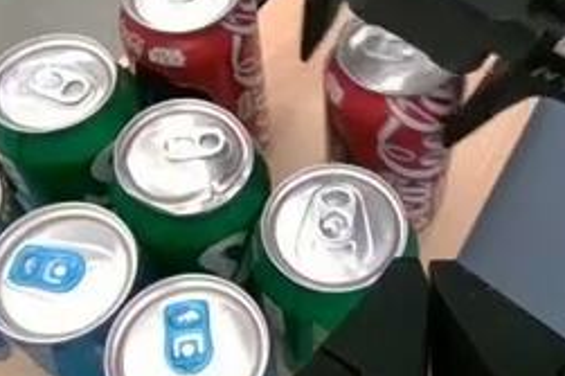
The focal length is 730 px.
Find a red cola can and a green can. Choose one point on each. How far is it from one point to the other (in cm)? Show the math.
Red cola can: pixel (185, 3), depth ~ 33.9 cm
Green can: pixel (61, 100), depth ~ 30.4 cm
Difference across the image ~ 6.5 cm
Depth difference = 33.9 - 30.4 = 3.5 cm
Distance = sqrt(difference across the image**2 + depth difference**2) = sqrt(6.5**2 + 3.5**2) = 7.4 cm
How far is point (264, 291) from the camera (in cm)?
27.7
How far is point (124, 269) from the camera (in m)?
0.251
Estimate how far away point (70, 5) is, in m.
1.674
